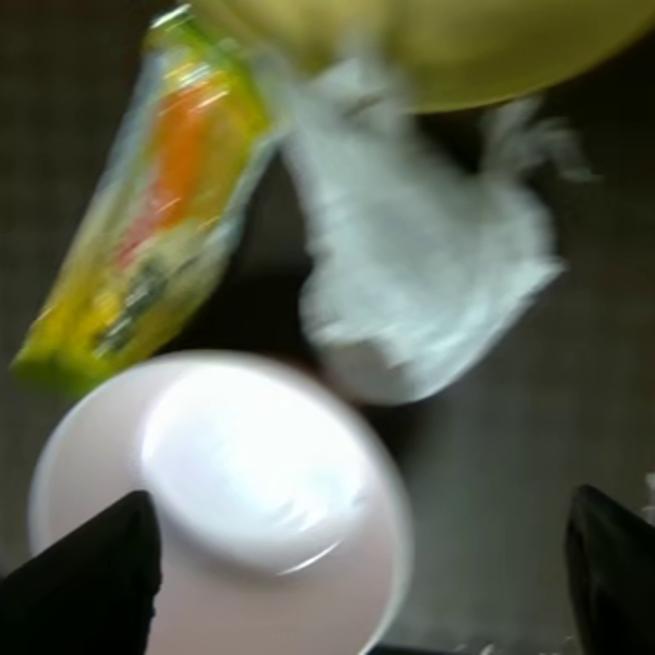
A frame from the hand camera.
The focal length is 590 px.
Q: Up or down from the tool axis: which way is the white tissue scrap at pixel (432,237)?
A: Up
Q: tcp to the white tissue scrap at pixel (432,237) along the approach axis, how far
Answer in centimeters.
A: 9.8 cm
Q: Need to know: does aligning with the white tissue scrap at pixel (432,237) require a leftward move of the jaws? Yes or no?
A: No
